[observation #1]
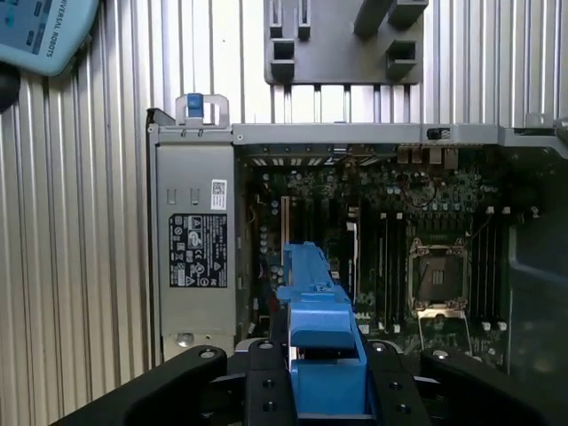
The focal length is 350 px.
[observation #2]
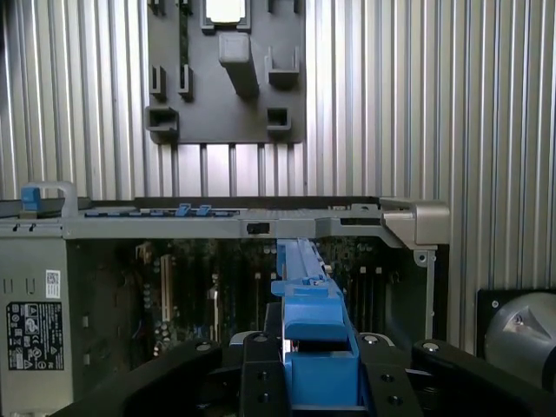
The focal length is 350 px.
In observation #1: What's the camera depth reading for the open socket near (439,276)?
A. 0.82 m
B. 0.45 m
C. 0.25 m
B. 0.45 m
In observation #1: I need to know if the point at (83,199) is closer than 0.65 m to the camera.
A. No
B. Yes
B. Yes
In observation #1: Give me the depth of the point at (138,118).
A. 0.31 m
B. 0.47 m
B. 0.47 m
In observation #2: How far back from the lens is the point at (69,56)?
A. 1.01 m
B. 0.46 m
B. 0.46 m
